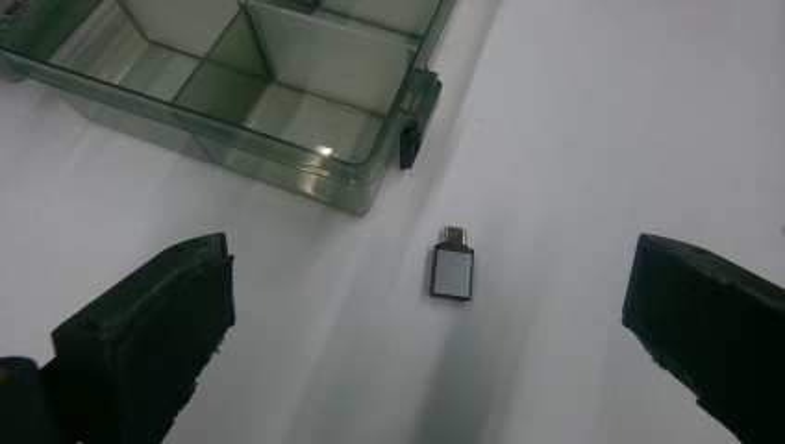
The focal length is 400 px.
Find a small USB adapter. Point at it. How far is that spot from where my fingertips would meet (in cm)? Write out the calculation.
Where the fingertips would meet: pixel (426, 248), depth ≈ 11.4 cm
Small USB adapter: pixel (450, 280), depth ≈ 14.4 cm
Forward = object depth - fingertip depth = 14.4 - 11.4 = 3.0 cm
Right of the fingertips ≈ 1.1 cm
Down from the fingertips ≈ 1.3 cm
Straight-line distance = √(forward² + right² + down²) = √(3.0² + 1.1² + 1.3²) = 3.4 cm
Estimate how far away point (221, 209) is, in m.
0.16
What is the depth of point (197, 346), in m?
0.07
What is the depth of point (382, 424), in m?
0.13
